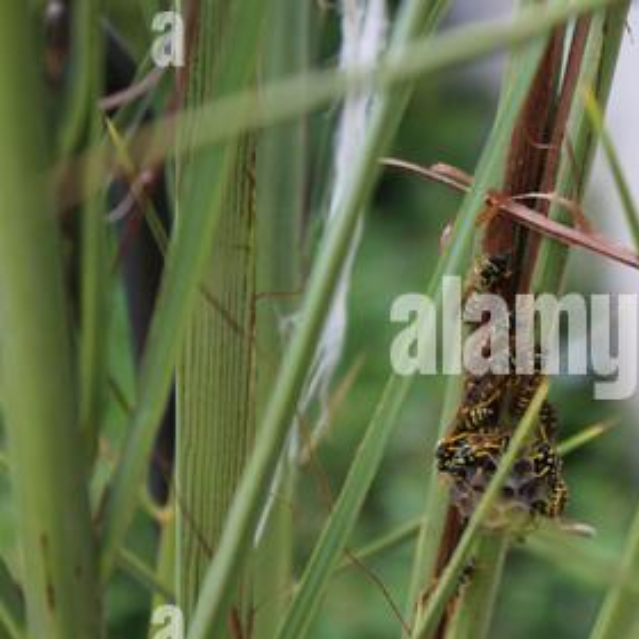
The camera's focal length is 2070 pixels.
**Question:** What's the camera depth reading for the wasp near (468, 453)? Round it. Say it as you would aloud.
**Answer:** eighteen inches

